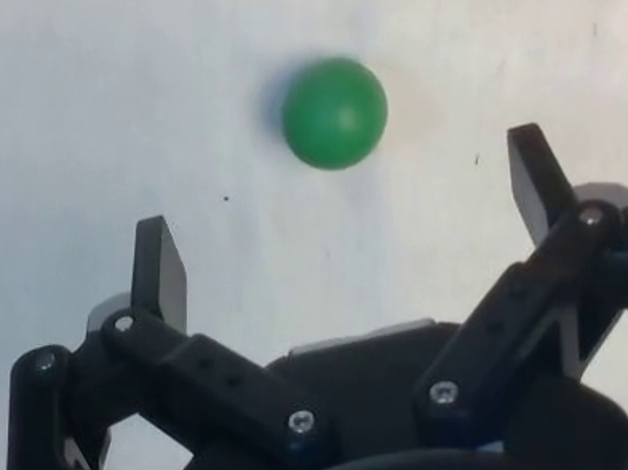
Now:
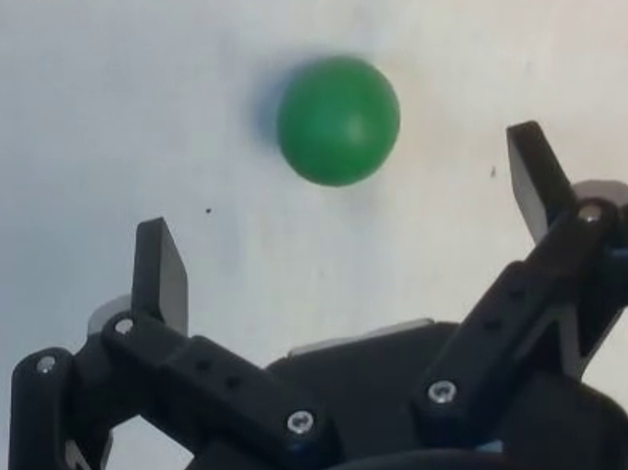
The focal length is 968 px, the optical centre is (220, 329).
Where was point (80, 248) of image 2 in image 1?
[114, 234]
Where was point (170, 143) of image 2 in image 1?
[191, 138]
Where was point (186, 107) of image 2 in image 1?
[204, 106]
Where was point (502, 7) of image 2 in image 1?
[476, 11]
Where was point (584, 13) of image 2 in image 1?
[548, 15]
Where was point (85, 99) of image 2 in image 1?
[117, 101]
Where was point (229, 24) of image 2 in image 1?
[239, 32]
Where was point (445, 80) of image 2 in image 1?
[429, 77]
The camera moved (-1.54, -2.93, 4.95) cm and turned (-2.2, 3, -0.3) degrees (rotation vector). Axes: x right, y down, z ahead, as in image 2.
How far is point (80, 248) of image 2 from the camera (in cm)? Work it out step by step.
In image 1: (114, 234)
Lens distortion: small
Without the rotation = (114, 234) rotated by (2.2, -3, 0.3) degrees = (62, 195)
Parallax in y = 195 - 248 = -53 px
Pixels from centre = 195 - 329 = -134 px
Depth = (focal length · move down - pixels from centre · move ahead) / parallax = (968 · (-2.93) - (-134) · 4.95) / (-53) = (-2836.24 - (-663.3)) / (-53) = -2172.94 / (-53) = 41.0 cm
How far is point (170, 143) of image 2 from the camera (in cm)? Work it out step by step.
In image 1: (191, 138)
Lens distortion: small
Without the rotation = (191, 138) rotated by (2.2, -3, 0.3) degrees = (141, 98)
Parallax in y = 98 - 143 = -45 px
Pixels from centre = 98 - 329 = -231 px
Depth = (focal length · move down - pixels from centre · move ahead) / parallax = (968 · (-2.93) - (-231) · 4.95) / (-45) = (-2836.24 - (-1143.45)) / (-45) = -1692.79 / (-45) = 37.6 cm
